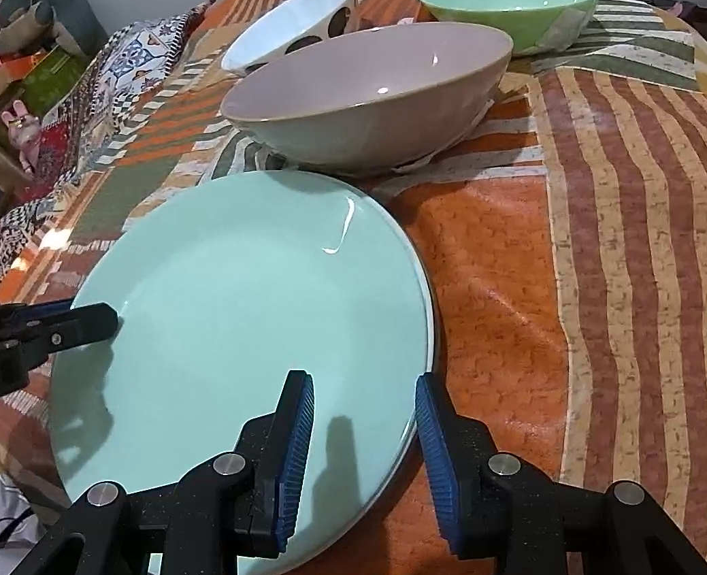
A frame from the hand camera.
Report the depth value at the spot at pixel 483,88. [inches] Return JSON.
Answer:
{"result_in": 6.2}
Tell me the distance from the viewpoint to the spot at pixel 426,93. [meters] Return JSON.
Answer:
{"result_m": 0.144}
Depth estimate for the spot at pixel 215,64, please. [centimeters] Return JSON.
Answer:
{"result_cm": 44.6}
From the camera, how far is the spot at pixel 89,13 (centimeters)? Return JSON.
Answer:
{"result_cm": 113.3}
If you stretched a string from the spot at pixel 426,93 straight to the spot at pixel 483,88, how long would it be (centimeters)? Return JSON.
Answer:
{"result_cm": 3.3}
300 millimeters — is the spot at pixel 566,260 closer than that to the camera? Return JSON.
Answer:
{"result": true}
